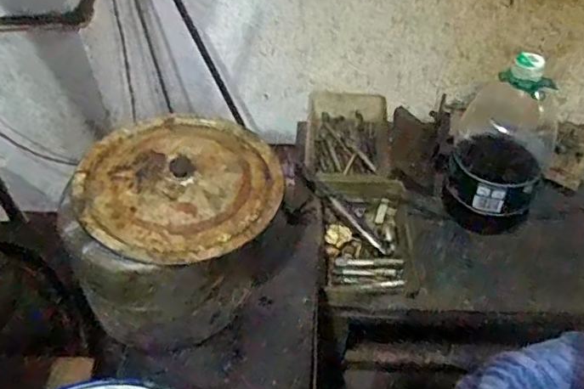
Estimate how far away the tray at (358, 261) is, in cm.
108.7
